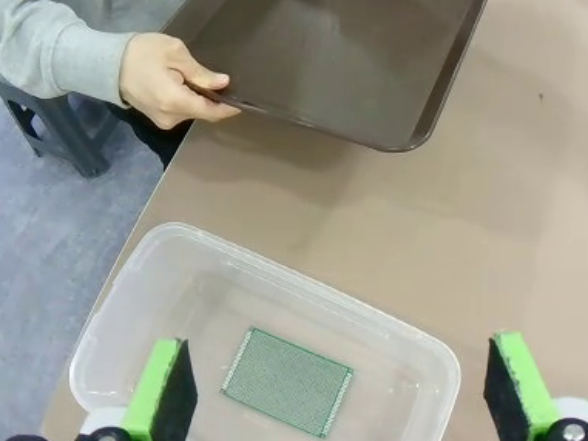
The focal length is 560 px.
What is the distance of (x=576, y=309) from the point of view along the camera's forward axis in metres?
0.557

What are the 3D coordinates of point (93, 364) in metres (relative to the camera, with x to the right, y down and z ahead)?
(-0.193, 0.140, 0.501)

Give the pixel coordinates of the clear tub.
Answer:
[124,307]

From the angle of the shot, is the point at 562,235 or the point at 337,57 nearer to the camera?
the point at 337,57

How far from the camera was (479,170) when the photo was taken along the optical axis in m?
0.630

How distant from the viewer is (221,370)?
573mm

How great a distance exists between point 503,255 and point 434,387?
0.179m

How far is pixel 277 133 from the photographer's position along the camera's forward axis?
26.50 inches

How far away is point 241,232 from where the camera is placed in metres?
0.629

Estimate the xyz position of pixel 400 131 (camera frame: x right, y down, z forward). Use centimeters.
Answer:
(9.5, -7.9, 48.8)

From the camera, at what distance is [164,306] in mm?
591

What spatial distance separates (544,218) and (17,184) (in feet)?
5.280

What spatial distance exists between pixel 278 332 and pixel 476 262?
0.227 meters

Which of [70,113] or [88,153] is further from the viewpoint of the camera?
[88,153]

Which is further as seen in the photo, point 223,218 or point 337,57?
point 223,218

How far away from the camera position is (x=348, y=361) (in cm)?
56.4

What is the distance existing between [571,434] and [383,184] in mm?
554

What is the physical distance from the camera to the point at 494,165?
0.630 metres
